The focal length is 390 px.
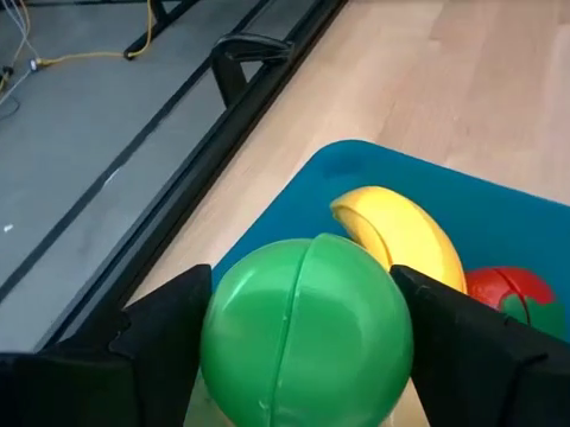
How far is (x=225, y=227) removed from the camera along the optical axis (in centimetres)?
26.0

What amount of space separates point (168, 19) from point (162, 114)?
109.7cm

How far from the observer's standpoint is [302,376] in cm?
6.8

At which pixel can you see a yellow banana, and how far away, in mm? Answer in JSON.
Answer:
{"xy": [401, 237], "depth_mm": 159}

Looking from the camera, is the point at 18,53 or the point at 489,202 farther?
the point at 18,53

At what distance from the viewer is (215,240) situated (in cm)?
25.5

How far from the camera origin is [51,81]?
2515 mm

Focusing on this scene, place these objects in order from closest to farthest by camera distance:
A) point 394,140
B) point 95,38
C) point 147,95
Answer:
point 394,140, point 147,95, point 95,38

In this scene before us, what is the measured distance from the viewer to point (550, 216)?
14.6cm

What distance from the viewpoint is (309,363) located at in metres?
0.07

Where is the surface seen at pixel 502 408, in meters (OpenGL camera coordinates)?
(0.035, -0.032, -0.063)

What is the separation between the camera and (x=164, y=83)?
7.136 ft

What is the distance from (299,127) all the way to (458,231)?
0.556ft

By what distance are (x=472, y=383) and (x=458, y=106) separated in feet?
0.85

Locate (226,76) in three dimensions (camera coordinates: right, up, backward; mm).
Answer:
(-57, 131, -366)

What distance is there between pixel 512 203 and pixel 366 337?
0.12 meters

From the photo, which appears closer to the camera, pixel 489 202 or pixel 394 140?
pixel 489 202

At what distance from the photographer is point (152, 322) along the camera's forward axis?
69mm
